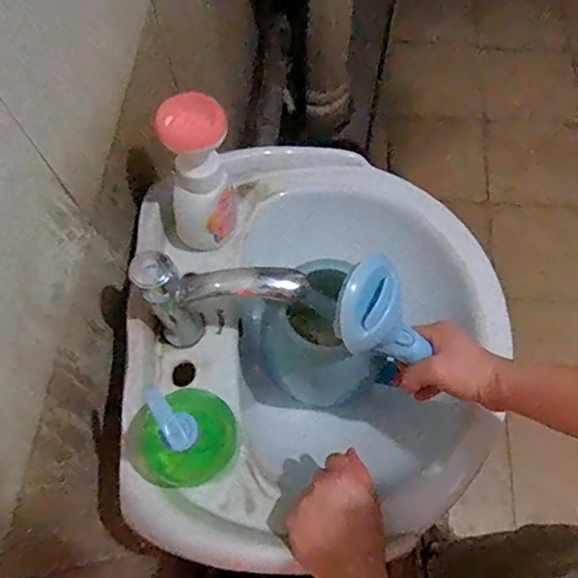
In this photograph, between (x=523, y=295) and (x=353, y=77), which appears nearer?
(x=353, y=77)

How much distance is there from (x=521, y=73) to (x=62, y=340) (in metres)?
1.449

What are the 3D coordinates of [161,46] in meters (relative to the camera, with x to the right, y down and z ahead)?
(-0.336, -0.641, 1.417)

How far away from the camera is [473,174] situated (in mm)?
1737

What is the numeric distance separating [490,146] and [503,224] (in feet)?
0.826

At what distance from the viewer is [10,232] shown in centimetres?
37.5

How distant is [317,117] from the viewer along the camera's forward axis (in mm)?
1679

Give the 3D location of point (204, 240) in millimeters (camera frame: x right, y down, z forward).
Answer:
(-96, -54, 603)

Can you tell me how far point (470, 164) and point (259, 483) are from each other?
4.921 ft

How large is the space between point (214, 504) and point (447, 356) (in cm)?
26.5

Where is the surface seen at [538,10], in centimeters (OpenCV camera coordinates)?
(57.8, -64.4, 123.7)

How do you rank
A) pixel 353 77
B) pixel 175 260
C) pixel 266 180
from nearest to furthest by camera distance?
pixel 175 260
pixel 266 180
pixel 353 77

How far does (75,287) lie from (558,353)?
140.6cm

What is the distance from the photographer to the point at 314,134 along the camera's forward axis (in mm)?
1754

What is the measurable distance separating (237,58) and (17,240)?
3.951 ft

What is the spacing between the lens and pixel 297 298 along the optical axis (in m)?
0.485

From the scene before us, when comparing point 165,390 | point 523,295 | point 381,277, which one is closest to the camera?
point 381,277

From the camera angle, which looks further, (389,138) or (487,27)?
(389,138)

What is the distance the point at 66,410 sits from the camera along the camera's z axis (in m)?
0.481

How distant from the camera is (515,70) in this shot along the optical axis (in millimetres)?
1457

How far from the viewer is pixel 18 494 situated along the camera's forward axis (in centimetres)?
40.3

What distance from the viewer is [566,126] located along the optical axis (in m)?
1.503

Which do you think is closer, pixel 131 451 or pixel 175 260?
pixel 131 451
